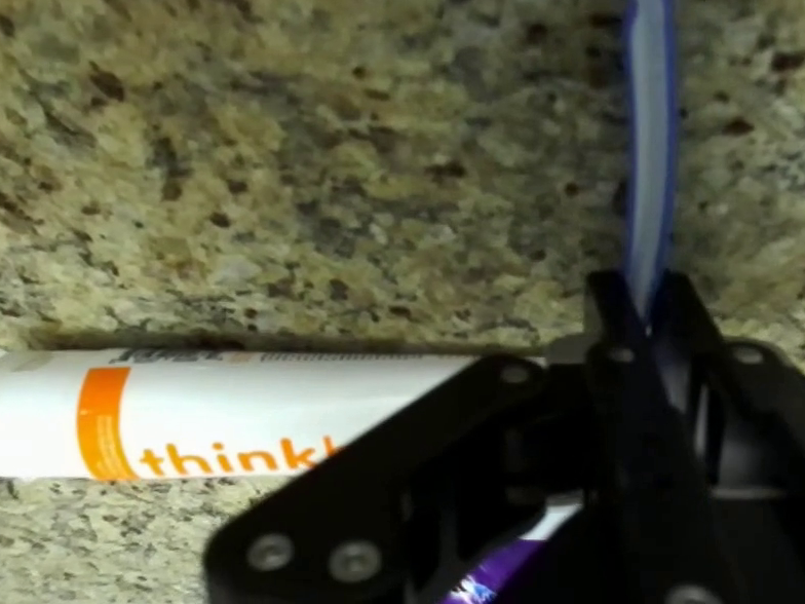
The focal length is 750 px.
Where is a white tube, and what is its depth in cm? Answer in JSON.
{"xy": [109, 415], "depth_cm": 19.2}
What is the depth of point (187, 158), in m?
0.161
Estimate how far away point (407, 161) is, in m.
0.156
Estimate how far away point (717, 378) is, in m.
0.125
